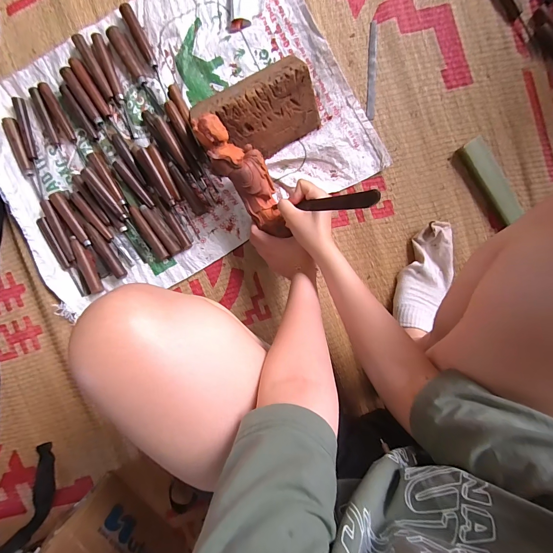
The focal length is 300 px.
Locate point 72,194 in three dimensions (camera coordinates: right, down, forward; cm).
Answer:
(-38.3, -15.3, 56.5)

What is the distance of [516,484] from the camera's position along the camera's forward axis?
8.36 inches

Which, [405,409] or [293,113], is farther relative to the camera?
[293,113]

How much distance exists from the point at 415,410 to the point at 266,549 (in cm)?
19.6

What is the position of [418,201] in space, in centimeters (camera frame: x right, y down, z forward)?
(26.0, -13.9, 55.5)

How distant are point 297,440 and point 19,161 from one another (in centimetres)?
69.6

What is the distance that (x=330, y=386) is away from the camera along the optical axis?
0.299 metres

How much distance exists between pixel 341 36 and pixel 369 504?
67.8 cm

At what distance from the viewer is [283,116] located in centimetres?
51.4

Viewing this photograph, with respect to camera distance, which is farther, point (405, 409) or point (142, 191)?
point (142, 191)

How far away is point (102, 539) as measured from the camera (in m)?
0.519

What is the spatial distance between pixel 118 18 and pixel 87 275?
47.2 cm

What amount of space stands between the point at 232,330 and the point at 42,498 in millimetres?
691

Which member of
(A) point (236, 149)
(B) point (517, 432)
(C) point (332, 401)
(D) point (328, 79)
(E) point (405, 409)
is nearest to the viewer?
(B) point (517, 432)

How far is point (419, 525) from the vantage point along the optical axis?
237mm

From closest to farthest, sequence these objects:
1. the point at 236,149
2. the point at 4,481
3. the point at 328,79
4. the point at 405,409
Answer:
the point at 405,409, the point at 236,149, the point at 328,79, the point at 4,481

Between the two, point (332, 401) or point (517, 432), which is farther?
point (332, 401)

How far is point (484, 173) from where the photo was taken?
52.4cm

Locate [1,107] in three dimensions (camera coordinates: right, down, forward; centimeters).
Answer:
(-51.2, -31.6, 56.2)

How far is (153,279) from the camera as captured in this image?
592 mm

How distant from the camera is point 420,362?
33.5 cm

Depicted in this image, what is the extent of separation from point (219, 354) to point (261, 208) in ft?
0.921

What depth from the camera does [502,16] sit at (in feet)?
1.689
